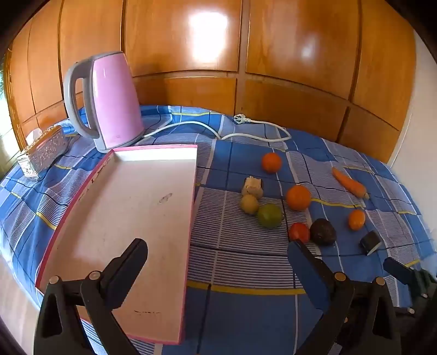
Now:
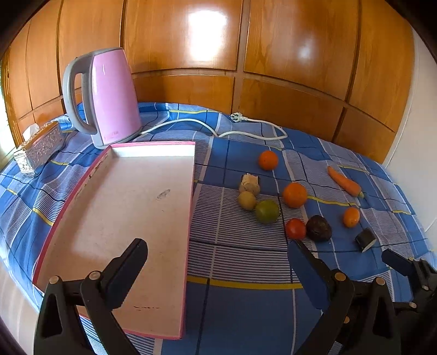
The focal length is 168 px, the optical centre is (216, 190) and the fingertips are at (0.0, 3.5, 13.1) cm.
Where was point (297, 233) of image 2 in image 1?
[301, 237]
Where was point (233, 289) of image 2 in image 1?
[235, 294]
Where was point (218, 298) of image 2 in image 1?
[219, 304]
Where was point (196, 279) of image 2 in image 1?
[196, 285]
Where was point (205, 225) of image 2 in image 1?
[207, 230]
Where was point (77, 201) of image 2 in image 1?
[80, 206]
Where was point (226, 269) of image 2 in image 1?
[228, 275]
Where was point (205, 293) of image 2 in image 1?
[206, 299]
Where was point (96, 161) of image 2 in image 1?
[98, 165]
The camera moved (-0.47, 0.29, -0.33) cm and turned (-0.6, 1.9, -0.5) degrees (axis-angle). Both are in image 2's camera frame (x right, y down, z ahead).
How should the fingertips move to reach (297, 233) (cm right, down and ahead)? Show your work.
In image 1: (301, 237)
Lens distortion: too large to triangulate
Depth ≈ 19.4 cm
Right of the camera ≈ 10.4 cm
Down from the camera ≈ 5.6 cm
From the fingertips = (right, down, depth) - fingertips = (10.4, 5.6, 19.4) - (0.0, 3.5, 13.1) = (10.4, 2.1, 6.3) cm
Between the fingers? no
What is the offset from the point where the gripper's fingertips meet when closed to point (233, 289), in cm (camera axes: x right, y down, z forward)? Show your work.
In image 1: (235, 294)
Lens distortion: too large to triangulate
Depth ≈ 15.1 cm
Right of the camera ≈ 1.8 cm
Down from the camera ≈ 10.2 cm
From the fingertips = (right, down, depth) - fingertips = (1.8, 10.2, 15.1) - (0.0, 3.5, 13.1) = (1.8, 6.7, 2.0) cm
Between the fingers? no
